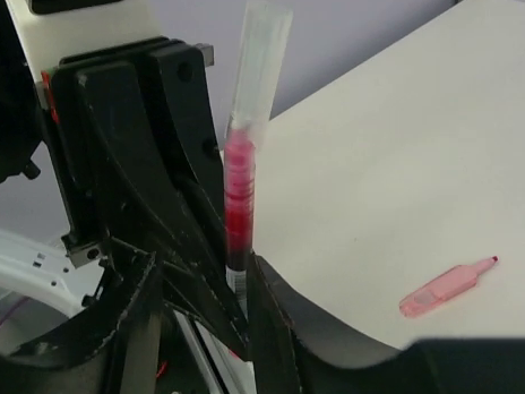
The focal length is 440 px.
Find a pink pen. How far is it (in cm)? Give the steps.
Location: (462, 277)
Opposite edges: (402, 311), (497, 258)
Size in the image = √((497 - 402)² + (311 - 258)²) = 109 px
Physical size ≈ 11.8 cm
Distance = focal length · physical size / size in the image = 440 · 11.8 / 109 = 47.6 cm
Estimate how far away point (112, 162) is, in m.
0.166
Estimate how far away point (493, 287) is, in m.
0.461
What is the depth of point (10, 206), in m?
0.730
